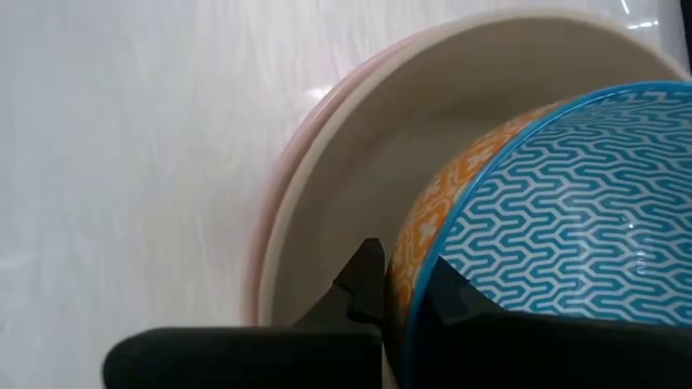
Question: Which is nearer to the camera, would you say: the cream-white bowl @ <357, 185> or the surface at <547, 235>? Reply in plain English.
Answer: Between the cream-white bowl @ <357, 185> and the surface at <547, 235>, the one more in the foreground is the surface at <547, 235>.

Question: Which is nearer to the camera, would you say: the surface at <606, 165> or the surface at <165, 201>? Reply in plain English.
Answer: Between the surface at <606, 165> and the surface at <165, 201>, the one more in the foreground is the surface at <606, 165>.

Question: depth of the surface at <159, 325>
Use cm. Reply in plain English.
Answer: The camera sees the surface at <159, 325> at a depth of 17.8 centimeters.

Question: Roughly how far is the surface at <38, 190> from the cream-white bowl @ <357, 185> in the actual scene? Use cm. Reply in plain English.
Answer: The direct distance between the surface at <38, 190> and the cream-white bowl @ <357, 185> works out to 16.0 centimeters.

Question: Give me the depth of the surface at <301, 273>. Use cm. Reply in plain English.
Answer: The surface at <301, 273> appears at a camera distance of 19.0 centimeters.

